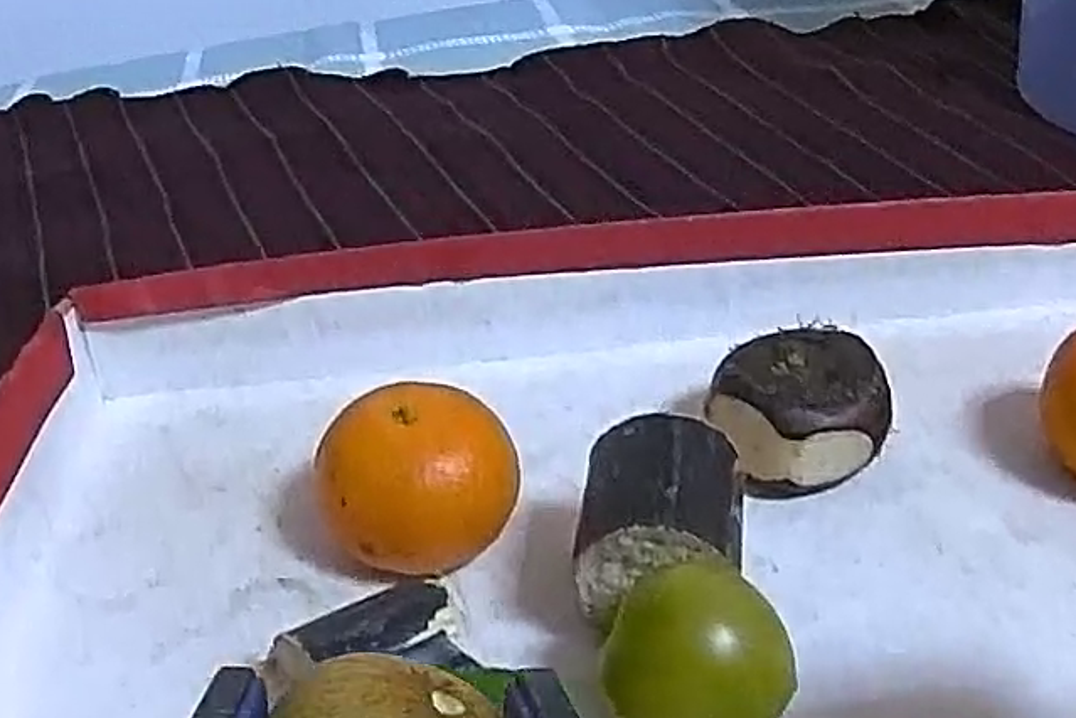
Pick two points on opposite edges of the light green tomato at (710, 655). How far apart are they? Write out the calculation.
Real size ≈ 3.4 cm
Opposite edges: (605, 697), (785, 627)
Apparent size = √((785 - 605)² + (697 - 627)²) = 193 px
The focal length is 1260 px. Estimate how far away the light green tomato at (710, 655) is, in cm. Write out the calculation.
Depth = focal length × real size / apparent size = 1260 × 3.4 / 193 = 22.2 cm
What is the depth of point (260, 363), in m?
0.331
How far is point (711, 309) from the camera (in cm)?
32.3
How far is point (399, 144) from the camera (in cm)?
47.6
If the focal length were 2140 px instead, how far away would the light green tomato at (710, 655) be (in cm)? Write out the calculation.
Depth = focal length × real size / apparent size = 2140 × 3.4 / 193 = 37.7 cm
